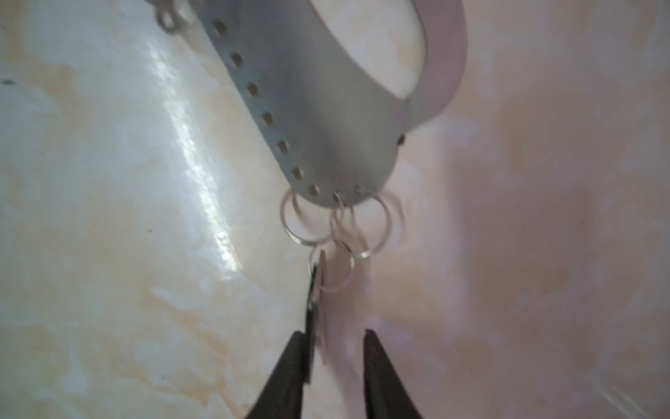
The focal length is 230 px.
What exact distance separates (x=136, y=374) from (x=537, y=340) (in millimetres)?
190

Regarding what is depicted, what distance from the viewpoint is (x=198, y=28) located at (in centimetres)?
8.1

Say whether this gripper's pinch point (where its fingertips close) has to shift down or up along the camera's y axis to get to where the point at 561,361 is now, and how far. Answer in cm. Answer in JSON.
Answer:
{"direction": "down", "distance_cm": 1.8}

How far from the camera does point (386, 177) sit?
0.305ft

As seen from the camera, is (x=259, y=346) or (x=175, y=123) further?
(x=259, y=346)

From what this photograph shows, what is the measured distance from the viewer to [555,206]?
9.7 centimetres

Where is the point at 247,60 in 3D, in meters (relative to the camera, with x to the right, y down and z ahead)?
(-0.031, -0.050, 0.083)

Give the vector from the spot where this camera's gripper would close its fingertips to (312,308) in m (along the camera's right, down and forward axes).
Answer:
(-0.008, -0.011, 0.007)

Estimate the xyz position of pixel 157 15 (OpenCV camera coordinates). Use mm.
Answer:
(-60, -62, 80)

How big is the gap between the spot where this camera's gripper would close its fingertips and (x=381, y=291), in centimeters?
3.0

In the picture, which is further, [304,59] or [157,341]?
[157,341]

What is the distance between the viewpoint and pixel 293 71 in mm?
84

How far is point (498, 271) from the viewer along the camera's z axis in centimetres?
10.3

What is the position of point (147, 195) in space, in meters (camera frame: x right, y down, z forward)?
(-0.073, -0.006, 0.093)

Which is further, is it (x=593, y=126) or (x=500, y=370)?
(x=500, y=370)

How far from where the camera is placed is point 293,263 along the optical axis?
100 millimetres

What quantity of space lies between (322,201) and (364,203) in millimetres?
17

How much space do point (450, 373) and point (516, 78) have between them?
0.404ft

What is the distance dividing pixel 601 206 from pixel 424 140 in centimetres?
8.0

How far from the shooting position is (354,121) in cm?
8.8

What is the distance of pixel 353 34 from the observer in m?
0.082

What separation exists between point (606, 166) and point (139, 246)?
0.192 meters

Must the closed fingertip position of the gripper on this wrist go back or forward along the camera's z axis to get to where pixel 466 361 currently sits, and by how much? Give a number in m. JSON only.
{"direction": "forward", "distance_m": 0.018}

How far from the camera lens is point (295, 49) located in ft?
0.272

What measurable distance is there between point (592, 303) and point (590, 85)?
0.088 meters
